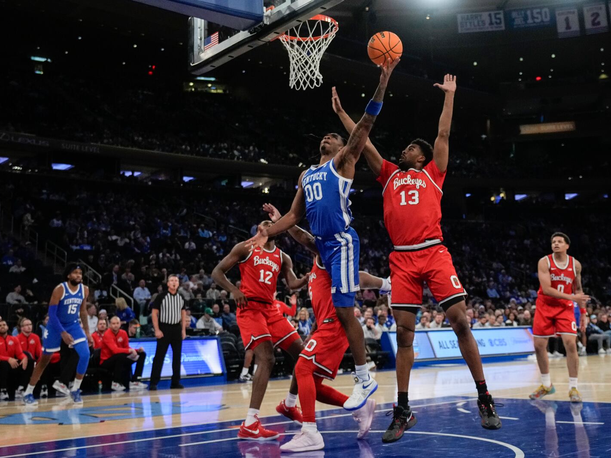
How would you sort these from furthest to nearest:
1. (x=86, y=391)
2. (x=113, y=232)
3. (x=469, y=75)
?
(x=469, y=75), (x=113, y=232), (x=86, y=391)

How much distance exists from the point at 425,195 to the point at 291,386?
90.1 inches

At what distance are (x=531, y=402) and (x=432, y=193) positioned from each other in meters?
3.89

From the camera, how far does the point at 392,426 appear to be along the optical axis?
519 centimetres

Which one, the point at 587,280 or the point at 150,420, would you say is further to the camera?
the point at 587,280

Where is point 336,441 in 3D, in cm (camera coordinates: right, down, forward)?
(27, 187, 563)

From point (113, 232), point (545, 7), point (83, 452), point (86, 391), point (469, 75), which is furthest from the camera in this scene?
point (469, 75)

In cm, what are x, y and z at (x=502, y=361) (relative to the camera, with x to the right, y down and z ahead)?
(570, 384, 1857)

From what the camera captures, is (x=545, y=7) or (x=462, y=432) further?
(x=545, y=7)

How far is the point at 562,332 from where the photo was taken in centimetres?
842

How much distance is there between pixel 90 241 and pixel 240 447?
18.3 metres

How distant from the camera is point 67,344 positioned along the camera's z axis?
9.69 meters

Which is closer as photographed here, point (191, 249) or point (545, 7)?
point (191, 249)

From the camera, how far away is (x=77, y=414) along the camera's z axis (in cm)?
831

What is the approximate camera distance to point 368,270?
27.6 m

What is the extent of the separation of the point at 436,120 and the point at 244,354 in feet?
95.6

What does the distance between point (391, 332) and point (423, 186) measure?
1163 centimetres

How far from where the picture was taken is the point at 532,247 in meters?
36.1

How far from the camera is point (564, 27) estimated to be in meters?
31.5

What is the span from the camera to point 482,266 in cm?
3269

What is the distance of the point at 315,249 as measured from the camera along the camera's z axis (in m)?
6.18

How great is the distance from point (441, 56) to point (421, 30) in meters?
3.21

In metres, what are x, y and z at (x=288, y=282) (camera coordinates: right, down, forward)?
(-0.18, 0.59, 7.08)
